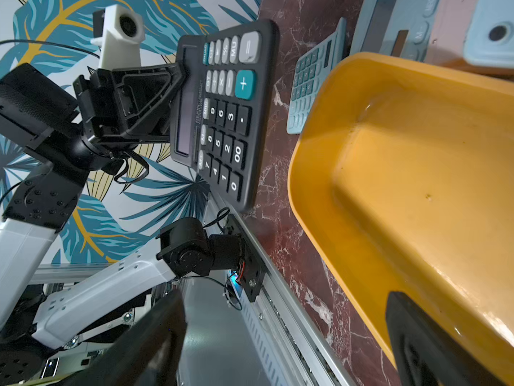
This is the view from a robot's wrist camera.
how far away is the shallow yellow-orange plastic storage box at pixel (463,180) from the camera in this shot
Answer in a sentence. The shallow yellow-orange plastic storage box at pixel (463,180) appears at a camera distance of 19 centimeters.
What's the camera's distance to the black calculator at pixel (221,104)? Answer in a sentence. Looking through the camera, the black calculator at pixel (221,104) is about 19 centimeters away.
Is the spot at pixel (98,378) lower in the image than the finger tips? Yes.
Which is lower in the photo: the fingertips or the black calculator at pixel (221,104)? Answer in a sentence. In the photo, the fingertips appear lower than the black calculator at pixel (221,104).
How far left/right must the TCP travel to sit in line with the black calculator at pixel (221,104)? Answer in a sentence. For the fingers to line up with the black calculator at pixel (221,104), the hand should shift 5 centimeters to the left.
